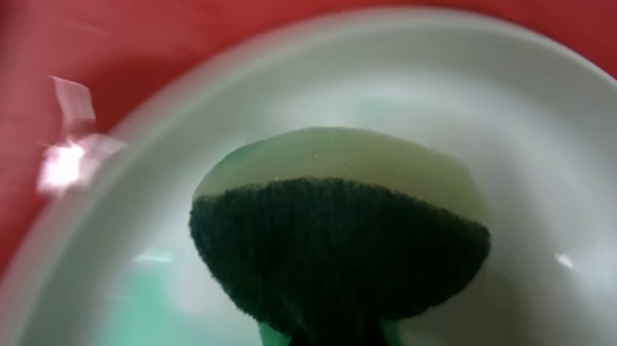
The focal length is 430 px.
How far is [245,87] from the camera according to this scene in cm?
10.4

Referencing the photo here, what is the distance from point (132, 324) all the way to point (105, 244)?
1.9cm

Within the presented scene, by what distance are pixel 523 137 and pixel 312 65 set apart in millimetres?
62

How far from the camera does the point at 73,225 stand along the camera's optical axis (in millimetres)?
99

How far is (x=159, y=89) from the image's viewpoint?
104mm

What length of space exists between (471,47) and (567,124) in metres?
0.038

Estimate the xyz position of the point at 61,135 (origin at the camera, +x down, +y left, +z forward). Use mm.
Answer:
(-8, 55, 101)

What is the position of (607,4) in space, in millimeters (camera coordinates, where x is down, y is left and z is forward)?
(-53, -94, 130)

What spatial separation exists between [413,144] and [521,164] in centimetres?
3.3

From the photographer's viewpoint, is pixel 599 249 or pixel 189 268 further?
pixel 599 249

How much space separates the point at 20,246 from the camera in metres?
0.098

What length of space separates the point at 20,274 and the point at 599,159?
0.503 feet

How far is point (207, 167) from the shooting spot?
102 millimetres

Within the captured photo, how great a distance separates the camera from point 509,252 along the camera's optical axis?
0.116 metres

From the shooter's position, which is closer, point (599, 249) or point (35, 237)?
point (35, 237)

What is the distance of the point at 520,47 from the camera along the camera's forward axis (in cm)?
11.8

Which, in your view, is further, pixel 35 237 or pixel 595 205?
pixel 595 205

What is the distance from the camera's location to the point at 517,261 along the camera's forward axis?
11.7cm

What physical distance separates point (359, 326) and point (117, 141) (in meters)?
0.068

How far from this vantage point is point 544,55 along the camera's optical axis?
121 mm

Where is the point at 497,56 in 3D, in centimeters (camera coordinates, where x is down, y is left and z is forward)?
(-3.2, -5.1, 11.4)
